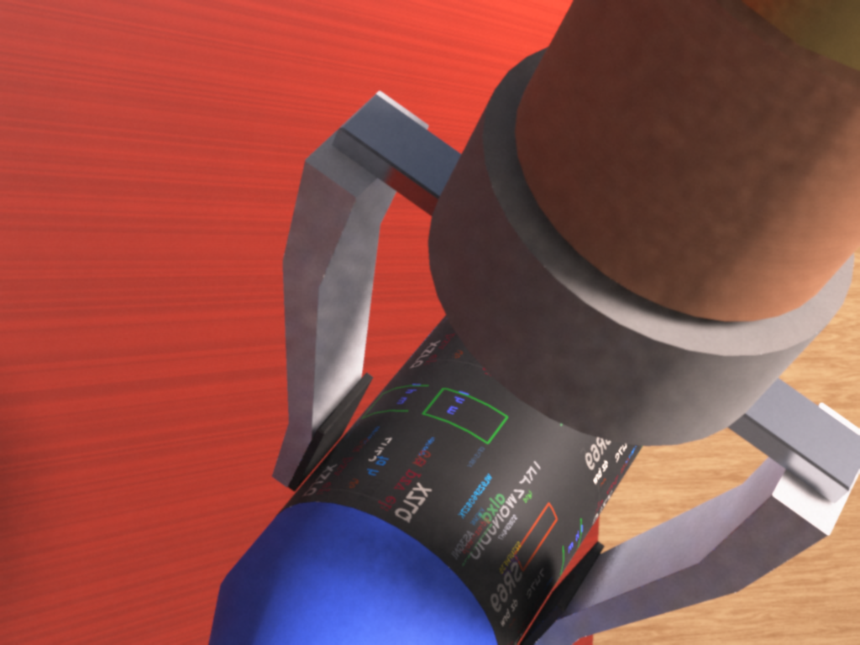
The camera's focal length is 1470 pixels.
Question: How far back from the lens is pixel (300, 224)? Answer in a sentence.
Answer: As far as I can tell, pixel (300, 224) is 30.1 centimetres from the camera.

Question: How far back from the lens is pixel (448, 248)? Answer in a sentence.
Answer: As far as I can tell, pixel (448, 248) is 26.5 centimetres from the camera.

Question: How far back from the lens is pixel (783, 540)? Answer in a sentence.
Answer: As far as I can tell, pixel (783, 540) is 28.3 centimetres from the camera.

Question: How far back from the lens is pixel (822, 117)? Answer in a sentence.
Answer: As far as I can tell, pixel (822, 117) is 20.5 centimetres from the camera.

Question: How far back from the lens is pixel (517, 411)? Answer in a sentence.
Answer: As far as I can tell, pixel (517, 411) is 36.6 centimetres from the camera.

